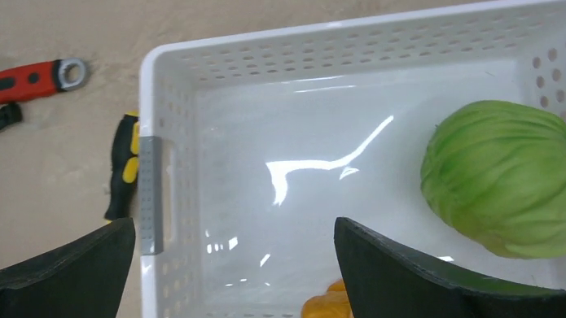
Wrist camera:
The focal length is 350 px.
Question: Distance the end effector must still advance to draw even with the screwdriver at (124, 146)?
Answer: around 0.141 metres

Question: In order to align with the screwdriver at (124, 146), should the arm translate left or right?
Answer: left

